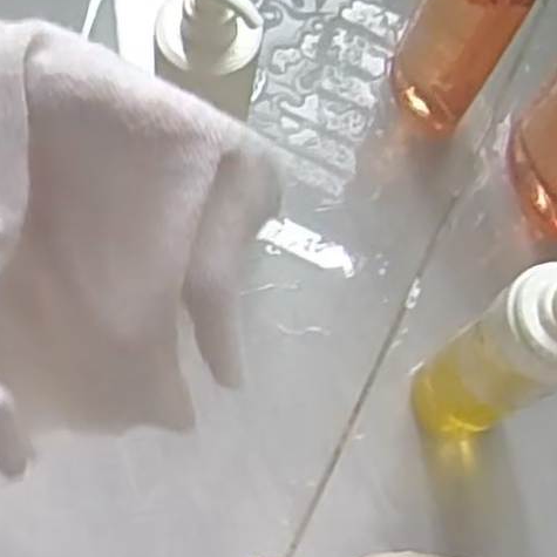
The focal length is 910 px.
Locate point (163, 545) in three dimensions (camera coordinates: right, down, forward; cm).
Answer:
(-5.9, 13.7, 46.1)

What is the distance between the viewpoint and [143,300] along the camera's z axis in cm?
24.3

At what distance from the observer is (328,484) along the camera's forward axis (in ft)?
1.588

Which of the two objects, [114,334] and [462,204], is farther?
[462,204]

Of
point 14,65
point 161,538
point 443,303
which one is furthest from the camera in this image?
point 443,303

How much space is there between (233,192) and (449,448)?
29.5cm

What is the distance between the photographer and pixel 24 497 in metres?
0.459

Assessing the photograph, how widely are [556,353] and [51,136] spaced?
0.212 m

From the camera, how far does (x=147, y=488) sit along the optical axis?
46.7 cm

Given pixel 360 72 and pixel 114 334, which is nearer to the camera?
pixel 114 334

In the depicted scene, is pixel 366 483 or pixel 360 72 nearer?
pixel 366 483

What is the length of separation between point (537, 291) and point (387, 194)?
7.94 inches

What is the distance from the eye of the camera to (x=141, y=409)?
11.51 inches

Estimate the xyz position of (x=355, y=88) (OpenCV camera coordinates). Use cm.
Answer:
(4.7, -11.7, 56.5)

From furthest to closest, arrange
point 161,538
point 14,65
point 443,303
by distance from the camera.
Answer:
1. point 443,303
2. point 161,538
3. point 14,65

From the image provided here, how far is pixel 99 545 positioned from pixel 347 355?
0.547 ft

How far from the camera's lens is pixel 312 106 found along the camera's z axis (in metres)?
0.558

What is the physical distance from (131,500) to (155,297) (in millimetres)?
253

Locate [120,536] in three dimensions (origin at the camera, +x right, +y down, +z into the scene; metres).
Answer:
(-0.081, 0.132, 0.460)

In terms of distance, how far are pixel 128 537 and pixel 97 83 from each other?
0.299m

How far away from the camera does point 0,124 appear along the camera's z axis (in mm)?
218

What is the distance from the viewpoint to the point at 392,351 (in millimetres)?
511

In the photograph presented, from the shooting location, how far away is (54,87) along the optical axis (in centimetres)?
22.3
